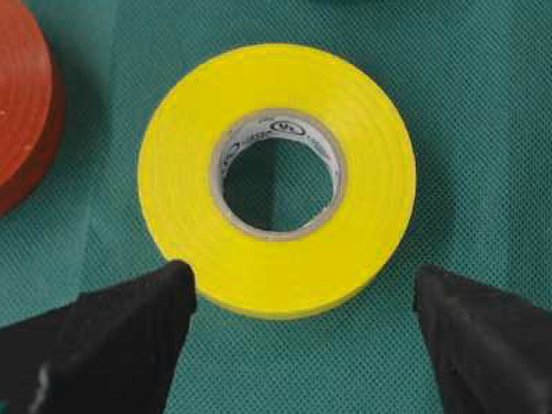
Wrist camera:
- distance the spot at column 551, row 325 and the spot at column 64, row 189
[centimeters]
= 17.5
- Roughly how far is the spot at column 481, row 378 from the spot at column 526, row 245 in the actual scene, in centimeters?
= 14.6
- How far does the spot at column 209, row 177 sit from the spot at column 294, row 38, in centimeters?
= 5.6
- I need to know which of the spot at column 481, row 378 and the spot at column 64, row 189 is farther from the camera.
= spot at column 64, row 189
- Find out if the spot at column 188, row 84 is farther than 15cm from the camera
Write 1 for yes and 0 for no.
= 1
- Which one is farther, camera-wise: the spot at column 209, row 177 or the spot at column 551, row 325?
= spot at column 209, row 177
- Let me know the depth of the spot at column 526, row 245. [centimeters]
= 25.4
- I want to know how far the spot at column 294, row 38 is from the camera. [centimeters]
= 27.0
